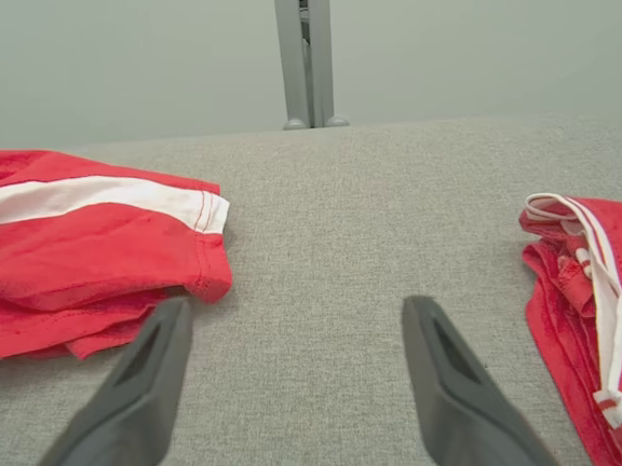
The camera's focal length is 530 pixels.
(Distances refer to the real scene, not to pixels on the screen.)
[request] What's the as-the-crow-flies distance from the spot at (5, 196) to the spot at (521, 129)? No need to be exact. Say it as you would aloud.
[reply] four hundred three millimetres
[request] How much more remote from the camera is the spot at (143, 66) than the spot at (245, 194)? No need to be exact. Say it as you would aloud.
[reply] four hundred sixty-seven millimetres
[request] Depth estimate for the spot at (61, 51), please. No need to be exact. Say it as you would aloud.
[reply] eight hundred fifty-two millimetres
